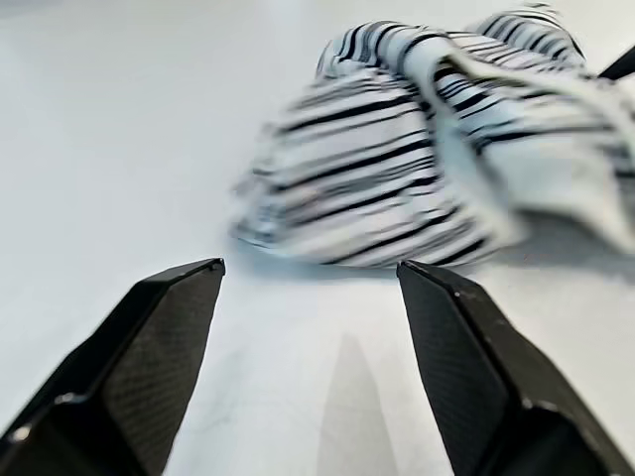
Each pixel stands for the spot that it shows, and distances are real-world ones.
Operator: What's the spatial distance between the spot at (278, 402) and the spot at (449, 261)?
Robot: 0.099m
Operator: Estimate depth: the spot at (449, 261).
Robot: 0.143m
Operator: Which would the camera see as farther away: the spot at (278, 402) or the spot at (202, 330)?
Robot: The spot at (278, 402)
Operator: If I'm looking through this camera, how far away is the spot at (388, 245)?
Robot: 0.144m
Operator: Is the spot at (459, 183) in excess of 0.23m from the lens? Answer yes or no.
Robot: No
